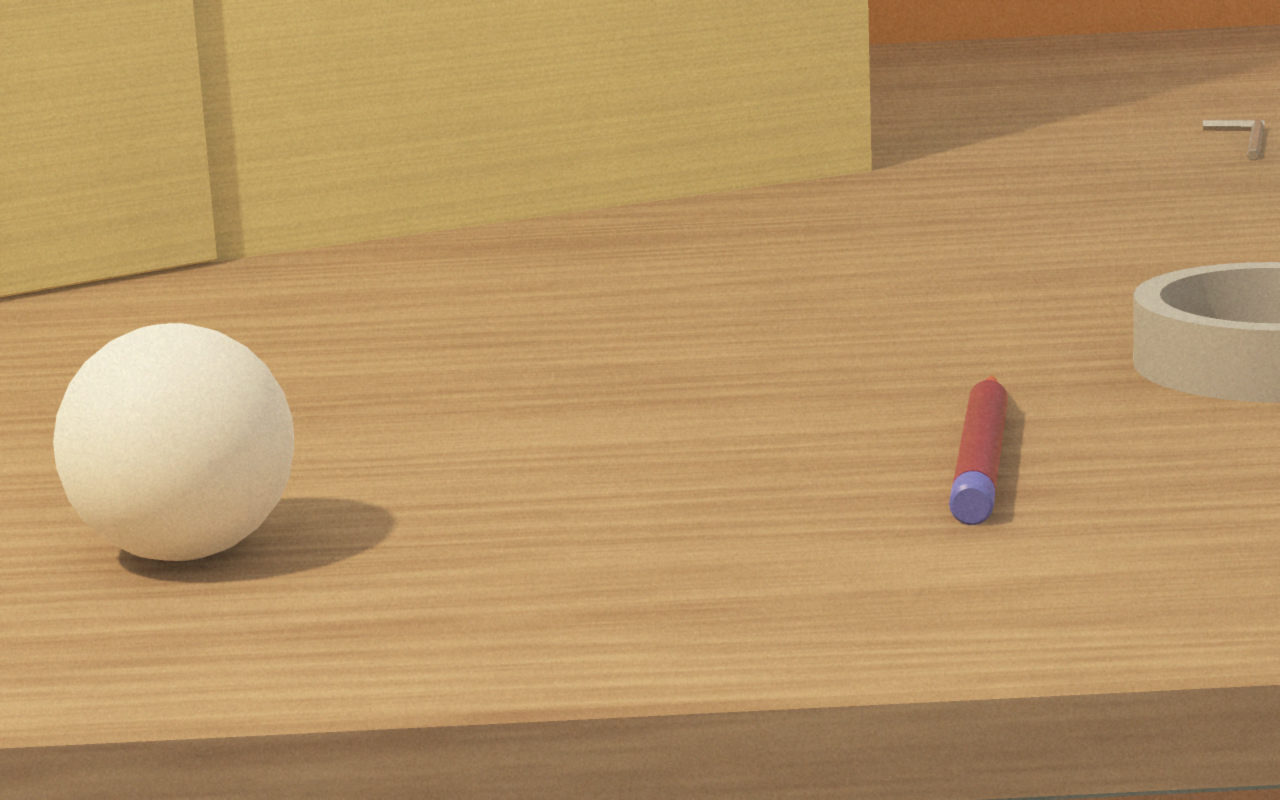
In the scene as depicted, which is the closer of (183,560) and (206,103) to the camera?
(183,560)

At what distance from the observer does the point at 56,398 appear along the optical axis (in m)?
0.91

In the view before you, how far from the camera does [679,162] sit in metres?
1.18

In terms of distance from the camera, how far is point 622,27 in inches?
45.34

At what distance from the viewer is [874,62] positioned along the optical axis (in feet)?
5.02

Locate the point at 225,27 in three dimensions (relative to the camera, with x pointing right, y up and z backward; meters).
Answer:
(-0.172, 0.155, -1.078)

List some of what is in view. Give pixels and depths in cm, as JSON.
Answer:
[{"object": "marker", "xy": [979, 453], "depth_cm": 75.6}]

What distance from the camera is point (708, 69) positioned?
117.4cm

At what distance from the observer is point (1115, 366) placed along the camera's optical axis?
0.88m

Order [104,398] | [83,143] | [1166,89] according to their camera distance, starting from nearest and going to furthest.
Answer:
[104,398], [83,143], [1166,89]

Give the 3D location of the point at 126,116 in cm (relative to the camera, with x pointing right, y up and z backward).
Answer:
(-20.9, 11.6, -105.8)

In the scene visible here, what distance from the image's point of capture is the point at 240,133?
3.582ft

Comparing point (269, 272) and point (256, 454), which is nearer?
point (256, 454)

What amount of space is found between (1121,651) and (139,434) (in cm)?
26.5

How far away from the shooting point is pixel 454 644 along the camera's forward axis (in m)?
0.66

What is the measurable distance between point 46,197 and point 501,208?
0.673 feet

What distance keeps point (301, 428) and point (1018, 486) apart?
0.24m

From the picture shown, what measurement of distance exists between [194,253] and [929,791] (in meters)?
0.55
